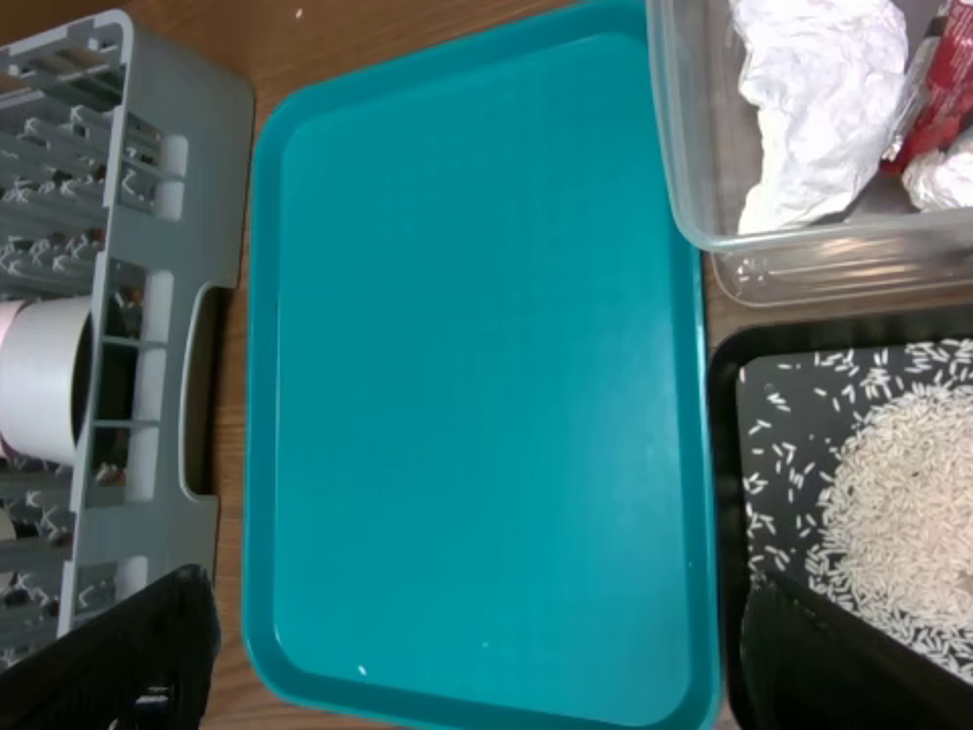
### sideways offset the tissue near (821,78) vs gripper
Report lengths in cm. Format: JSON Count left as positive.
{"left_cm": -15.6}

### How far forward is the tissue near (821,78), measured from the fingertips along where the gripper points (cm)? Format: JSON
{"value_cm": 25.5}

